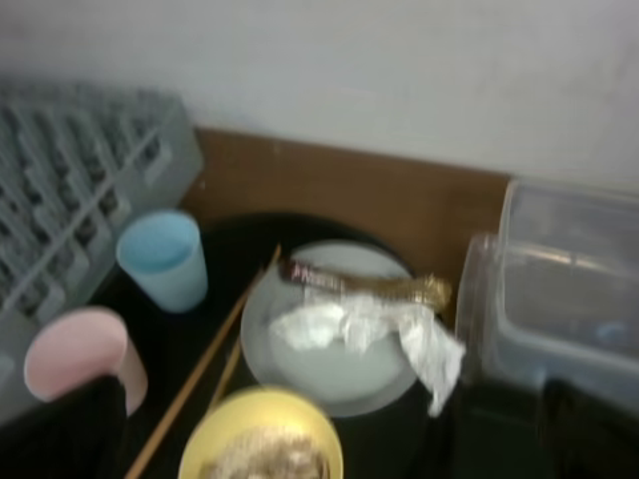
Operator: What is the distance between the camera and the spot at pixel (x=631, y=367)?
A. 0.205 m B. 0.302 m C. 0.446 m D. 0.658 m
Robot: B.
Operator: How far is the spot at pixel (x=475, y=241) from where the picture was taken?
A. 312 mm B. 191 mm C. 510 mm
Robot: C.
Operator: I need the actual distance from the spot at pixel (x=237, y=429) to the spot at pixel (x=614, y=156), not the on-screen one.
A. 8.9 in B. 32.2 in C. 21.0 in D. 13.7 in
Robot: C.
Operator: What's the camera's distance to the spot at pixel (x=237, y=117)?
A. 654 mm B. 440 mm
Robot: A.
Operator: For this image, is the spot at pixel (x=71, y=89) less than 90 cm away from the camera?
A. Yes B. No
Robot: A.
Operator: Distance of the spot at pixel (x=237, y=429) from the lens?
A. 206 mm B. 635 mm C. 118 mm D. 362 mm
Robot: D.
